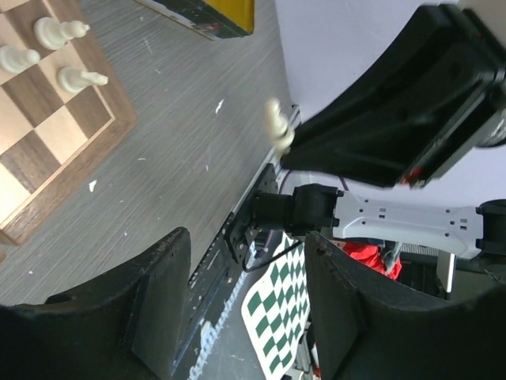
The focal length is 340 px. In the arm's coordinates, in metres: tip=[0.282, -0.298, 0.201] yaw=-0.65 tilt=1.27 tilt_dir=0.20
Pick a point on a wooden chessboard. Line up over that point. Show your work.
Wooden chessboard: pixel (15, 136)
Going straight down, the gripper lands at: (23, 212)
Error right in the picture ≈ -0.004 m
Error up in the picture ≈ 0.048 m
Picture right, in the arm's axes = (cos(yaw), sin(yaw)) = (cos(-0.65), sin(-0.65)) = (0.796, -0.605)
Picture up, in the arm's axes = (-sin(yaw), cos(yaw)) = (0.605, 0.796)
Move = error right * picture right + error up * picture up = -0.004 * (0.796, -0.605) + 0.048 * (0.605, 0.796) = (0.026, 0.041) m
New position = tip + move = (0.282, -0.298) + (0.026, 0.041) = (0.308, -0.257) m
Distance to move = sqrt(0.026^2 + 0.041^2) = 0.049 m
Lined up to begin with (within 0.02 m)? 0.049 >= 0.02, so no
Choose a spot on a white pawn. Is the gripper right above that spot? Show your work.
White pawn: pixel (54, 32)
Going straight down, the gripper lands at: (23, 212)
Error right in the picture ≈ 0.017 m
Error up in the picture ≈ 0.116 m
Picture right, in the arm's axes = (cos(yaw), sin(yaw)) = (cos(-0.65), sin(-0.65)) = (0.796, -0.605)
Picture up, in the arm's axes = (-sin(yaw), cos(yaw)) = (0.605, 0.796)
Move = error right * picture right + error up * picture up = 0.017 * (0.796, -0.605) + 0.116 * (0.605, 0.796) = (0.084, 0.082) m
New position = tip + move = (0.282, -0.298) + (0.084, 0.082) = (0.366, -0.216) m
Distance to move = sqrt(0.084^2 + 0.082^2) = 0.117 m
Lined up (within 0.02 m)? 0.117 >= 0.02, so no
